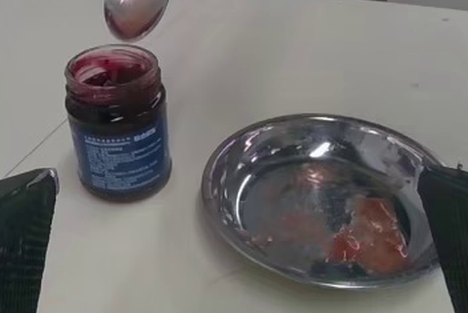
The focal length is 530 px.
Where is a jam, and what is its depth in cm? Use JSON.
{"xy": [111, 164], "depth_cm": 29.1}
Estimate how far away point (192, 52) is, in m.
0.47
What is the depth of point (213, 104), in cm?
39.6
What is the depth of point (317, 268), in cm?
26.5
